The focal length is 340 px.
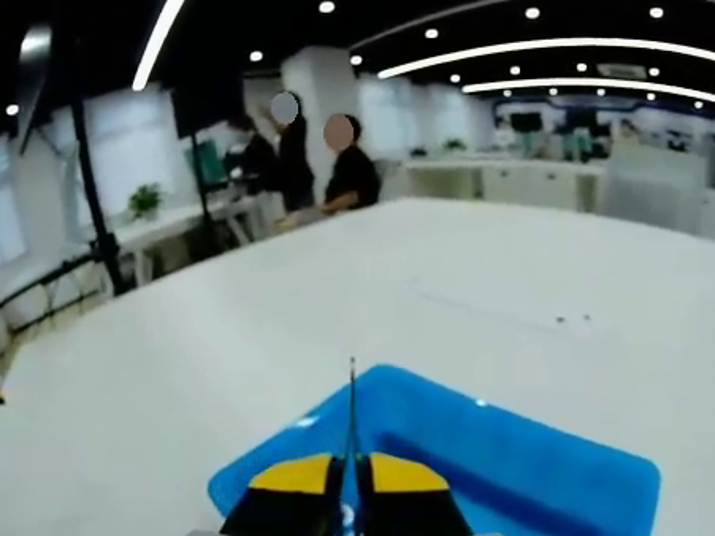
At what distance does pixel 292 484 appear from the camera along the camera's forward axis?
0.248ft

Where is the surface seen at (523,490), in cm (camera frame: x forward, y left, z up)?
(13.1, -8.9, -11.5)

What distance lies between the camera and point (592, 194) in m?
1.79

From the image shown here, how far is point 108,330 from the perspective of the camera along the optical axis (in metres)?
0.42

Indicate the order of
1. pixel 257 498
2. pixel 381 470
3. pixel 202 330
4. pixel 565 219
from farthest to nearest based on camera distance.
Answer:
pixel 565 219 → pixel 202 330 → pixel 381 470 → pixel 257 498

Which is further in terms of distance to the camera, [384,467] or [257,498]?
[384,467]

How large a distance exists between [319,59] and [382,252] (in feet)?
11.81

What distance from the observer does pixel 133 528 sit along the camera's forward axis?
127mm

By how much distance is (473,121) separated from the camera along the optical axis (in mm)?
4722

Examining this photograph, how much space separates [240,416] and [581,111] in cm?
462.3

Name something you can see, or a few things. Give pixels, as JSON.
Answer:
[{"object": "tweezers", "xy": [352, 400]}]

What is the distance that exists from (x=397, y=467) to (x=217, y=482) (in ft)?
0.28

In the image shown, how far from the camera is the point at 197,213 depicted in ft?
6.63

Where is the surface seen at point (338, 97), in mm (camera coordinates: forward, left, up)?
(3465, 203, 1944)

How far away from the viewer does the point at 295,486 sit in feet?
0.24

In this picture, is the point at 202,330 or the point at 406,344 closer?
the point at 406,344

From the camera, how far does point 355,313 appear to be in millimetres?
378

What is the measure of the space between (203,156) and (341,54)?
2.68 meters
